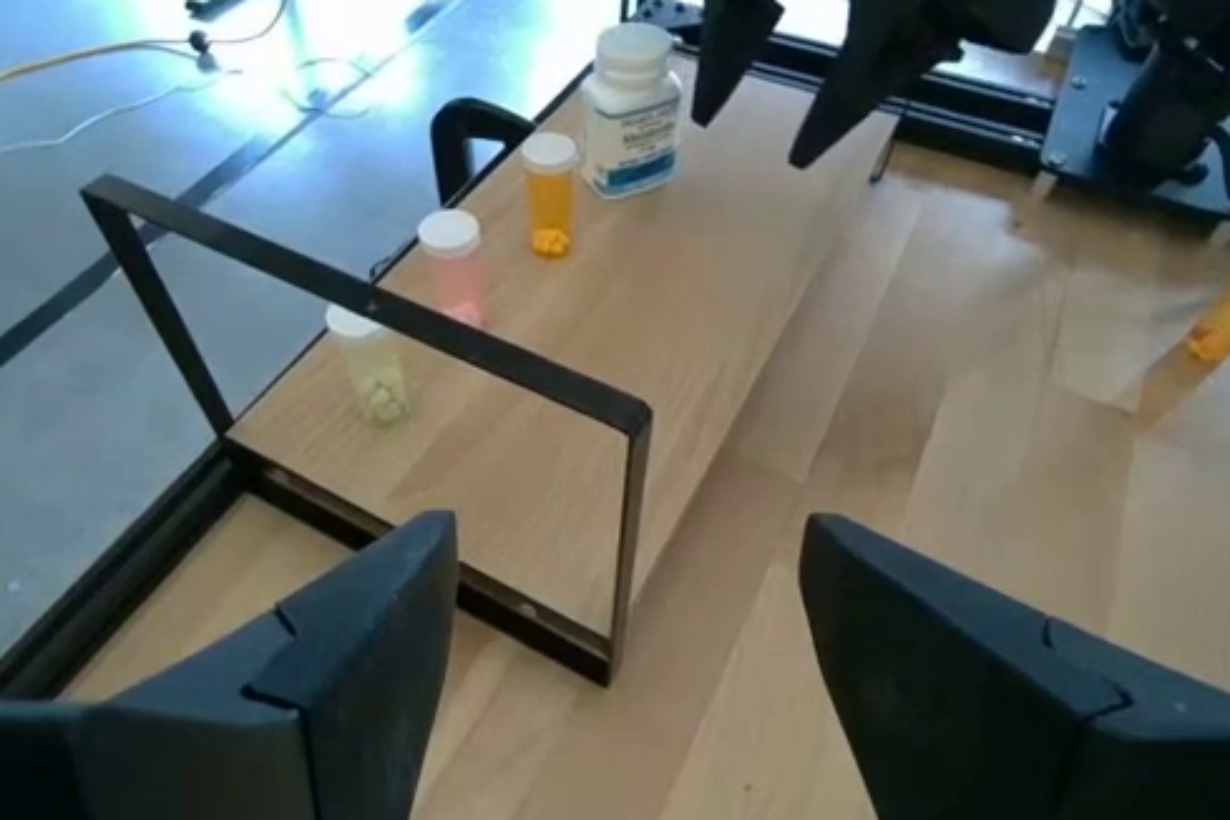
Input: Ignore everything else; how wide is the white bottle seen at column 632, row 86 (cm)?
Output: 5.1 centimeters.
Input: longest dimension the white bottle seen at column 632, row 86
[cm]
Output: 8.9 centimeters.
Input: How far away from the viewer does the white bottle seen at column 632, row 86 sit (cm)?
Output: 41.9 centimeters.
